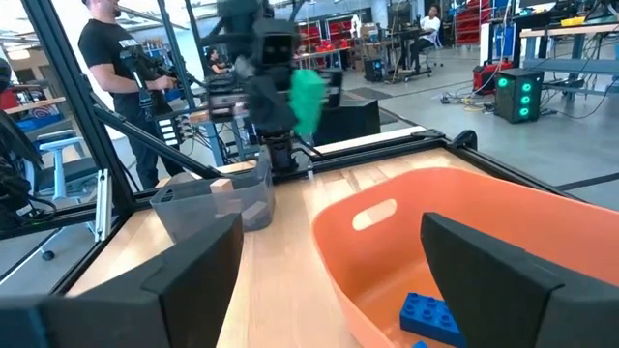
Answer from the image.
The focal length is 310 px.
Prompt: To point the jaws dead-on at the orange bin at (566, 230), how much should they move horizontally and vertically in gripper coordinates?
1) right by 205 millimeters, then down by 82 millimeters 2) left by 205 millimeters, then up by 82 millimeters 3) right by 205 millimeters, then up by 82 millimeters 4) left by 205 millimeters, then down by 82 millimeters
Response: 1) right by 205 millimeters, then down by 82 millimeters

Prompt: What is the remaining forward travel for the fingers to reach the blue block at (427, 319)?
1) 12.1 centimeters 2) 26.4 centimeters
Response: 1) 12.1 centimeters

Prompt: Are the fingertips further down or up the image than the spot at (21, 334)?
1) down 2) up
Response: 2) up

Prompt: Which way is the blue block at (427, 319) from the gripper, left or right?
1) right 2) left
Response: 1) right

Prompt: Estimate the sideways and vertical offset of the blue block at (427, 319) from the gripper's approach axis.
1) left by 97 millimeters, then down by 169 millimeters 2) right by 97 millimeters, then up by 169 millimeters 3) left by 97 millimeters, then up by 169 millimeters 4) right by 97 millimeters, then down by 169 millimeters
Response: 4) right by 97 millimeters, then down by 169 millimeters

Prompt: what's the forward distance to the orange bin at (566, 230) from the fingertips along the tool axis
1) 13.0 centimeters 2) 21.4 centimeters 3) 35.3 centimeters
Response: 1) 13.0 centimeters

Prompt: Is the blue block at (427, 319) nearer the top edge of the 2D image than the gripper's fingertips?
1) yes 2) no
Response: 2) no

